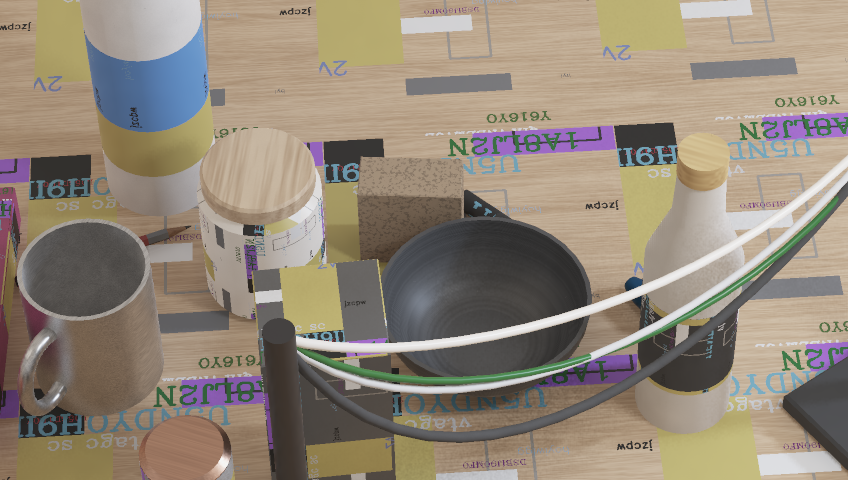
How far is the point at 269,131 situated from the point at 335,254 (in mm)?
117

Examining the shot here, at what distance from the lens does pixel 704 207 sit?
62.87 inches

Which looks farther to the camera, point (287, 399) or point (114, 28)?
point (114, 28)

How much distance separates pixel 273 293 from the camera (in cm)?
156.2

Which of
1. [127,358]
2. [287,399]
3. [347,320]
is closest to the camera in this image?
[287,399]

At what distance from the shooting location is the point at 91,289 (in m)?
1.783

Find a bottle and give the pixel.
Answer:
(674, 245)

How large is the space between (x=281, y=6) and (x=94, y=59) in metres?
0.254

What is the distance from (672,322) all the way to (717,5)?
0.529 m

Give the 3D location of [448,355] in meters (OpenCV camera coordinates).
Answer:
(0.016, 0.075, 1.777)

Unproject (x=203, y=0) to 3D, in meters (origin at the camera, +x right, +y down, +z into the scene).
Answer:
(-0.160, -0.174, 2.000)

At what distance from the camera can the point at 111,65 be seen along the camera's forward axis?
5.775 ft

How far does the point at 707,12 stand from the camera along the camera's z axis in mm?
1983

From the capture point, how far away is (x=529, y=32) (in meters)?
1.973

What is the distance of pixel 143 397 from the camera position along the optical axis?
1762 millimetres

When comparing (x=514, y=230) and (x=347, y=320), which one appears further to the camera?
(x=514, y=230)

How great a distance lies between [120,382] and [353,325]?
0.247 m

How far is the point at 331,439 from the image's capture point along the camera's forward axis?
1587mm
